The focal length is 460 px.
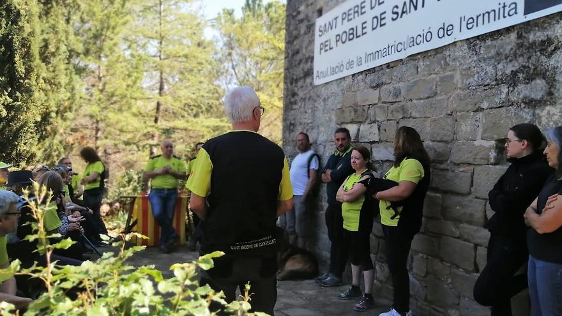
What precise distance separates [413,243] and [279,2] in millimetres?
17234

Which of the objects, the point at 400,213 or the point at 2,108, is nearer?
the point at 400,213

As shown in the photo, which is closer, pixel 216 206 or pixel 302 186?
pixel 216 206

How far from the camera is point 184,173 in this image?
275 inches

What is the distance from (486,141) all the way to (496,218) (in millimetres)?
723

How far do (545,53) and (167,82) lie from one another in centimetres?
1473

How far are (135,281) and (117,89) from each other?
13.7 m

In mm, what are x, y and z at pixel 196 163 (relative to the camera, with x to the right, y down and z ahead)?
(-446, 27, 2428)

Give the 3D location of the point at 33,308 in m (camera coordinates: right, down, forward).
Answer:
(-0.69, 0.42, 1.29)

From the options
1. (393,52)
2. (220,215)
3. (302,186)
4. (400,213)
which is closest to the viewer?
(220,215)

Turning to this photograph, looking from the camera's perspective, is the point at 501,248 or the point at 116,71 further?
the point at 116,71

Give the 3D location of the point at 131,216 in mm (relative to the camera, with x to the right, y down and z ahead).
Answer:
(-2357, 914, 7254)

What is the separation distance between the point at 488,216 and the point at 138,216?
5.36m

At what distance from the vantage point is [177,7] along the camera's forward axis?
16.2 metres

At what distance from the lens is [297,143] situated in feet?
19.4

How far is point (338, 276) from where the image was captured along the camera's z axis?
502cm

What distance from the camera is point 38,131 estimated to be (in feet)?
31.0

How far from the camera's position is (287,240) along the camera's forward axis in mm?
6039

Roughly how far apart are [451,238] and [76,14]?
10882 mm

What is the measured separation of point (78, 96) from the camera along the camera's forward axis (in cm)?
1110

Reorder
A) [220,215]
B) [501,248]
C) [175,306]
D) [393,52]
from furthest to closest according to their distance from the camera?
[393,52] > [501,248] > [220,215] > [175,306]

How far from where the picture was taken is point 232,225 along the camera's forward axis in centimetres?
237

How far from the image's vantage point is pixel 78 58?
12680mm
